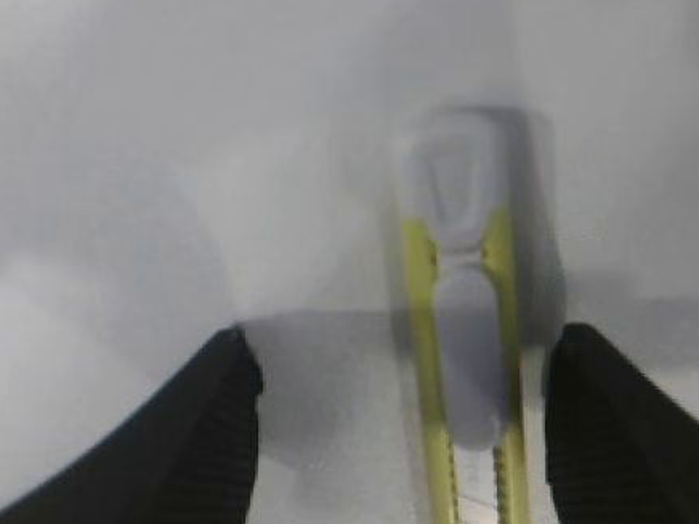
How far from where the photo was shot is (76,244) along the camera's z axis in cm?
11.6

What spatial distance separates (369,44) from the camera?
0.343 feet

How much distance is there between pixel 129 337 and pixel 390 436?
4.2 cm

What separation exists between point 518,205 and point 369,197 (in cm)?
2.2

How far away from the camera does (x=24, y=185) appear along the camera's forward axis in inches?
4.43

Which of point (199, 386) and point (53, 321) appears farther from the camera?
point (53, 321)

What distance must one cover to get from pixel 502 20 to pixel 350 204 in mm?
33

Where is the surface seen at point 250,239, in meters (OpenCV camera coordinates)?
(-0.014, -0.003, 0.115)

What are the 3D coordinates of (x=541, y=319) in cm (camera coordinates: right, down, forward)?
(2.9, 0.9, 11.9)

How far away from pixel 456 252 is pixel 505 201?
1.0cm

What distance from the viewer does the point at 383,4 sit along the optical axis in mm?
103

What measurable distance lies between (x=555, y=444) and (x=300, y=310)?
4.2 cm

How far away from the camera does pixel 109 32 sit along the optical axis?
4.13 inches

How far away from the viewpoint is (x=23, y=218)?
114 mm

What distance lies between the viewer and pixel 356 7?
10.3 centimetres

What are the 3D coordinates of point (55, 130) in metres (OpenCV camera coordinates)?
(-0.040, -0.018, 0.110)

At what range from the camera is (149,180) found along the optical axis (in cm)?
11.2

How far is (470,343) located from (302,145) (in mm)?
36

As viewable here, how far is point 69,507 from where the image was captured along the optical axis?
0.077 meters
